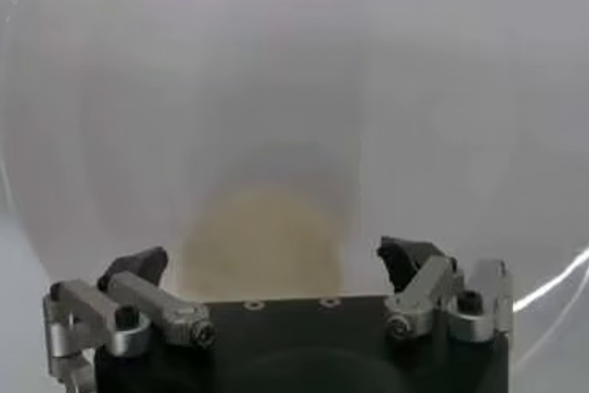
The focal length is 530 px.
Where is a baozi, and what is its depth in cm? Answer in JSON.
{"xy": [263, 243], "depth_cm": 25.0}
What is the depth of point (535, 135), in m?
0.27
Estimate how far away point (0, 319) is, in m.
0.25
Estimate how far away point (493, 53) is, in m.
0.27
